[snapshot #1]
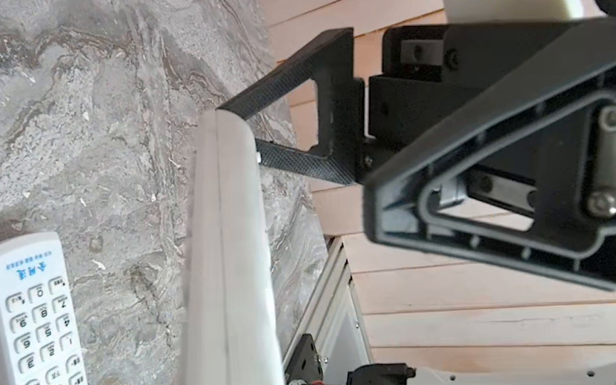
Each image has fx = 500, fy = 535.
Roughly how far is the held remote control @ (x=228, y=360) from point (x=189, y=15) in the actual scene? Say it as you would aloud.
Four hundred fifty-seven millimetres
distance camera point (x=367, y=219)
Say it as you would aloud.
One hundred twenty-six millimetres
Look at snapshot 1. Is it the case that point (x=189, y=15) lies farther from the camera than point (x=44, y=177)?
Yes
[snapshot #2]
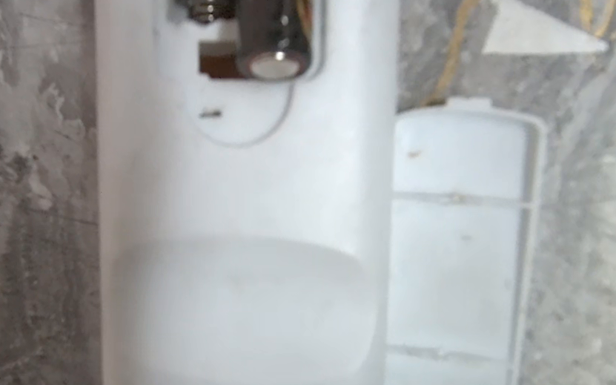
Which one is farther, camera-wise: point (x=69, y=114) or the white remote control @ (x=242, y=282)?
Point (x=69, y=114)
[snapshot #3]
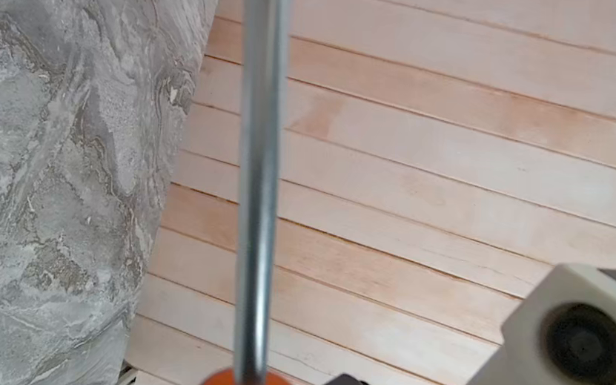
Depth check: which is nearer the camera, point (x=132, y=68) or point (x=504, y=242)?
Point (x=132, y=68)
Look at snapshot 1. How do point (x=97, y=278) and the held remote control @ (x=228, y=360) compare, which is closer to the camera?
The held remote control @ (x=228, y=360)
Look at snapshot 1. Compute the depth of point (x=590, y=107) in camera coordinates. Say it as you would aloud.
One hundred thirty-nine millimetres
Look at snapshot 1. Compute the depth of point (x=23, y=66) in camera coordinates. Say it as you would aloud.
Two hundred ninety-one millimetres
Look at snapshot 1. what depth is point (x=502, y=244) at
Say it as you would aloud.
One hundred forty-four millimetres
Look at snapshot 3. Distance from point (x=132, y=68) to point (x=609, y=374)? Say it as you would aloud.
Four hundred fifty-three millimetres
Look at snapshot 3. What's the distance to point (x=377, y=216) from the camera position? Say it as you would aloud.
Seven hundred twenty-two millimetres
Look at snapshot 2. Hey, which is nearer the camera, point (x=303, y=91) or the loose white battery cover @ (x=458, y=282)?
Point (x=303, y=91)
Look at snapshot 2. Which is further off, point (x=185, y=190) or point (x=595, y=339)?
Point (x=595, y=339)
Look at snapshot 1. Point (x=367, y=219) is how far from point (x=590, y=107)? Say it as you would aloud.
Sixty-four millimetres
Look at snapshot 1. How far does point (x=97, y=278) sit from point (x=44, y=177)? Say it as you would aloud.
Seventy-four millimetres
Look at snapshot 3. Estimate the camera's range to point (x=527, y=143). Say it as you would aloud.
Seven hundred three millimetres
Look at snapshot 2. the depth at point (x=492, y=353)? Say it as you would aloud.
Ninety-five millimetres
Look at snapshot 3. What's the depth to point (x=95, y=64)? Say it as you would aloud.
Four hundred thirteen millimetres
